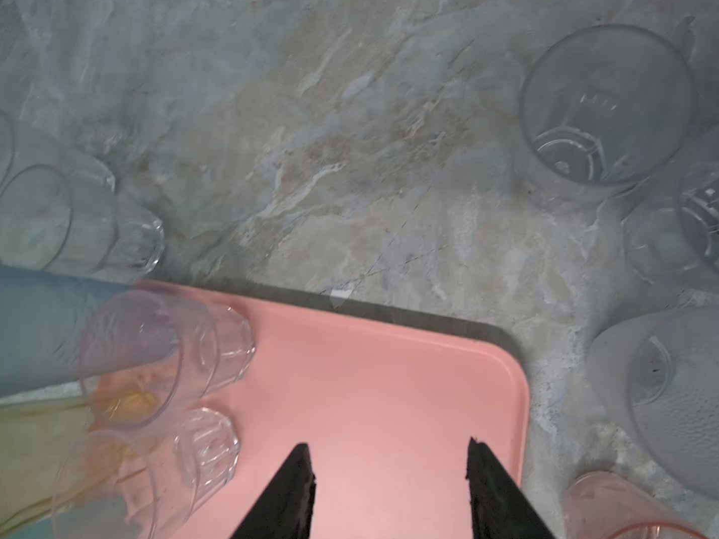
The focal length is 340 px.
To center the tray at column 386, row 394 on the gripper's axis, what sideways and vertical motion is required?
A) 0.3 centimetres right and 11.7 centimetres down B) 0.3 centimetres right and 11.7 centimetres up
A)

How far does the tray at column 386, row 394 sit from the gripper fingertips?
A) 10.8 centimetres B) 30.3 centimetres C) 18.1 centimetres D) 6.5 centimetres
C)

